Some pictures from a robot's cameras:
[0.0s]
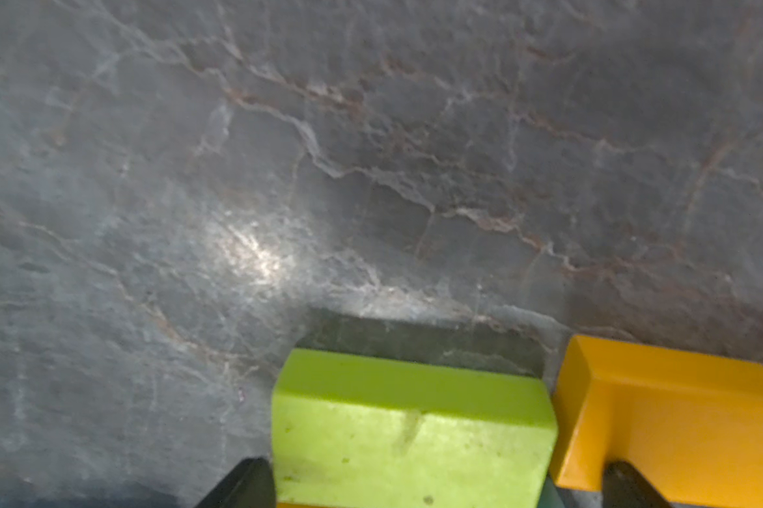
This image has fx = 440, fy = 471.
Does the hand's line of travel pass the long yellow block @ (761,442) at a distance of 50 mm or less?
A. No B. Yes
A. No
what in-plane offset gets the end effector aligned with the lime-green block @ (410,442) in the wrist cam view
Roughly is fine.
5 mm to the left / 11 mm up.
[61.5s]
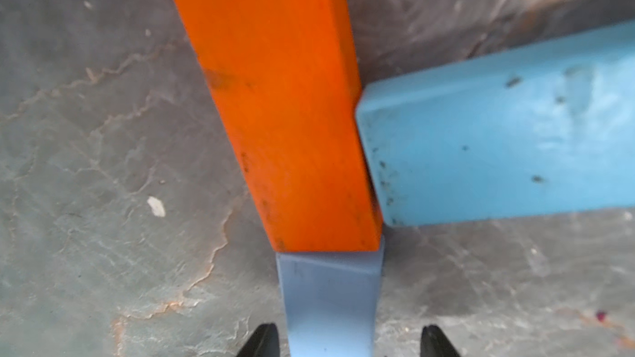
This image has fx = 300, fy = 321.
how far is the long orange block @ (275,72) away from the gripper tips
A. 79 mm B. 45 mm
A. 79 mm
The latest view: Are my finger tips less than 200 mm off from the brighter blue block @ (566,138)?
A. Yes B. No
A. Yes
